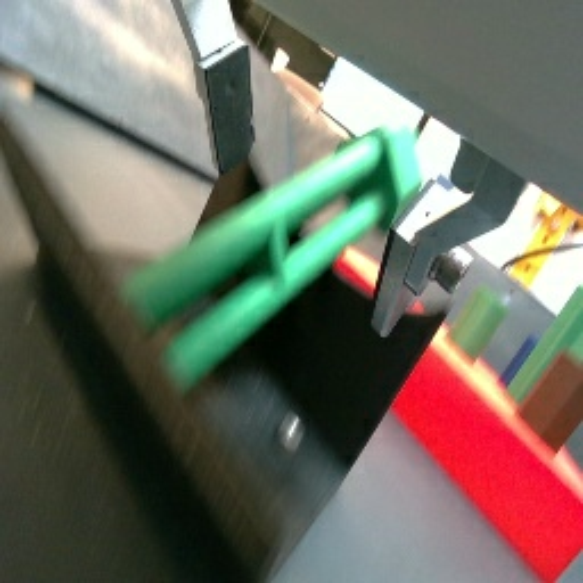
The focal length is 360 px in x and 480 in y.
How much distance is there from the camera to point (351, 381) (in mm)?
151

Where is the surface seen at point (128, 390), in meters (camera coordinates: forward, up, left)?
(0.108, -0.023, 0.048)

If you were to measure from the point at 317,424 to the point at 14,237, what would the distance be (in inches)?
5.25

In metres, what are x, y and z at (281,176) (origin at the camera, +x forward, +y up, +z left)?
(0.594, 0.145, 0.006)

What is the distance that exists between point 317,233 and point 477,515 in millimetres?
191

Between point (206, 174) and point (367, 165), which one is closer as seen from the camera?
point (367, 165)

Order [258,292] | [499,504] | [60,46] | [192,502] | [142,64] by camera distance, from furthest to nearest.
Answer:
[142,64] → [60,46] → [499,504] → [258,292] → [192,502]

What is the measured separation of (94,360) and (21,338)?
0.80 inches

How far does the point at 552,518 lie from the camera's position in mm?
220

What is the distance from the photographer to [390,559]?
0.142 metres

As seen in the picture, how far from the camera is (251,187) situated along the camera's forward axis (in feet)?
0.579

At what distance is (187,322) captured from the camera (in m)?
0.153

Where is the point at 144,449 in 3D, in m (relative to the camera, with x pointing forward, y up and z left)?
(0.102, -0.034, 0.041)

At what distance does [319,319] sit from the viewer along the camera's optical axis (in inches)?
6.22

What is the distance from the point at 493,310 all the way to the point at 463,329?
0.092 ft

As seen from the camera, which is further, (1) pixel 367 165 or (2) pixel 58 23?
(2) pixel 58 23

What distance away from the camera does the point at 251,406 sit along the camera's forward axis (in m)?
0.141

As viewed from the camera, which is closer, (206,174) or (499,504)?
(499,504)

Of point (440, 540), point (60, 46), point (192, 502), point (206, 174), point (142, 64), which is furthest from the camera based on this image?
point (206, 174)

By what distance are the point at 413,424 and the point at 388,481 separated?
0.274 ft

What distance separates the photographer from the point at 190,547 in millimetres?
92

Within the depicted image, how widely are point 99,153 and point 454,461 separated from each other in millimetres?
302

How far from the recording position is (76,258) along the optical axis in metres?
0.083
